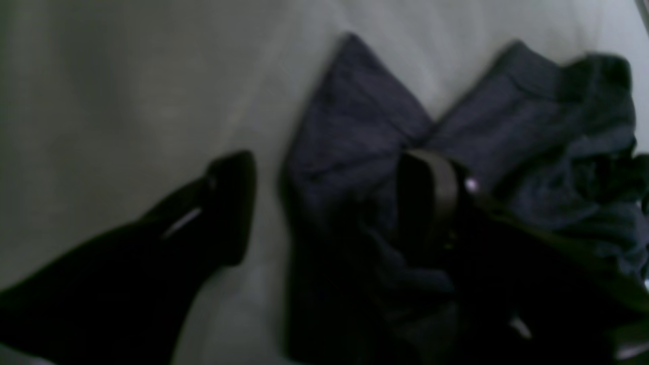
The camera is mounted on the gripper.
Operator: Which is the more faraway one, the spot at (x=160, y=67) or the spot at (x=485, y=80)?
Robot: the spot at (x=485, y=80)
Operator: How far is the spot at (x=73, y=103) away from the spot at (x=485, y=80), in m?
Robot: 0.209 m
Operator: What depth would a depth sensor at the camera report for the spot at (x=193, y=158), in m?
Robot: 0.105 m
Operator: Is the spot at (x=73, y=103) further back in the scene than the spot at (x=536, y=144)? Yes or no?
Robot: no
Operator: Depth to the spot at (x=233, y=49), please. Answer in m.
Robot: 0.108 m
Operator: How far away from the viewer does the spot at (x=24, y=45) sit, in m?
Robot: 0.081 m
